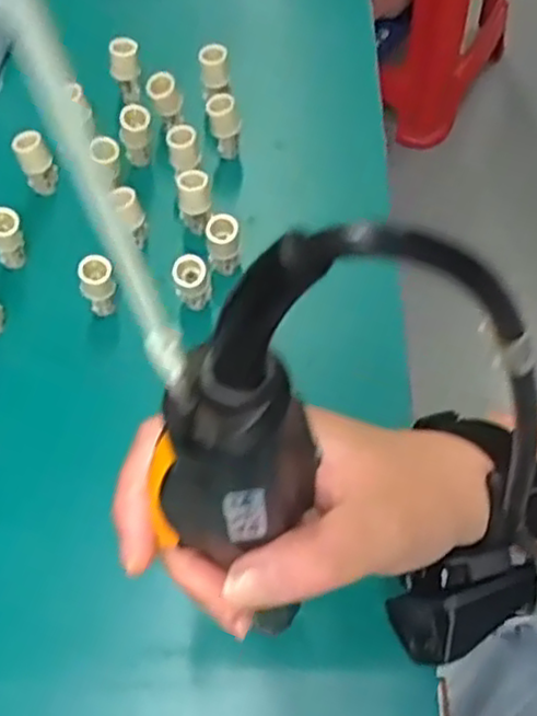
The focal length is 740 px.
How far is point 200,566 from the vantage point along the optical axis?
23.3 cm

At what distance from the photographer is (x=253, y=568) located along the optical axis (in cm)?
20.4

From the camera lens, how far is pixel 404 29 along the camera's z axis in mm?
1328

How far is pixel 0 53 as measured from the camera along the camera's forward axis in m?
0.55

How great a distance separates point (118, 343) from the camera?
0.49m

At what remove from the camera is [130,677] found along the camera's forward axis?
365 millimetres

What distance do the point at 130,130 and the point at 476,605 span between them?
35.5cm

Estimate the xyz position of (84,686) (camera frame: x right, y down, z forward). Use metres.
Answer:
(-0.096, 0.171, 0.361)

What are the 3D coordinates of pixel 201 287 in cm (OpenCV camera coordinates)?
(-4.1, -3.9, 43.9)

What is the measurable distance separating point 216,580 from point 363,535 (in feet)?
0.17

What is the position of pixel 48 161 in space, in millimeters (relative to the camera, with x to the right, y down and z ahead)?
(-144, -124, 489)

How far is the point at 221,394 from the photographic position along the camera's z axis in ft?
0.52

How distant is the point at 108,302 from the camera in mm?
456

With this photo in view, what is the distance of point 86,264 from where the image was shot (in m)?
0.44
